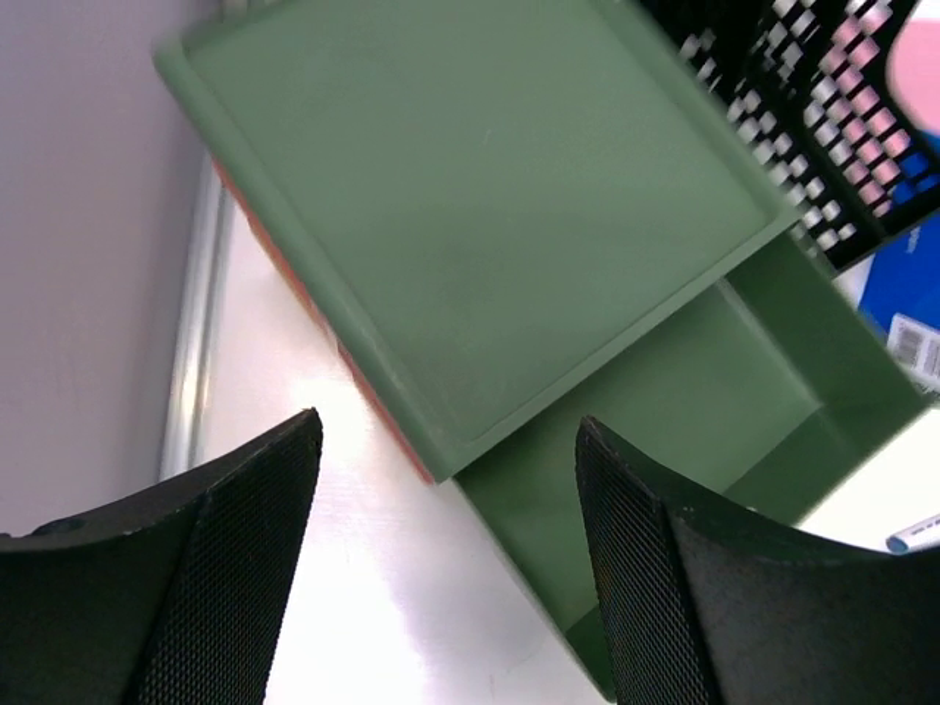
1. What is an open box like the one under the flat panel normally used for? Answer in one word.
Storage
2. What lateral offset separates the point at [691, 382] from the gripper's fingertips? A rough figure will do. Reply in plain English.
About 118 millimetres to the right.
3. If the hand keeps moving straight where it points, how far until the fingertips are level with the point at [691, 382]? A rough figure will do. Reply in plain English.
95 millimetres or so.
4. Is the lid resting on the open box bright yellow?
No, the lid is dark green.
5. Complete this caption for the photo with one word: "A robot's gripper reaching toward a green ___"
box
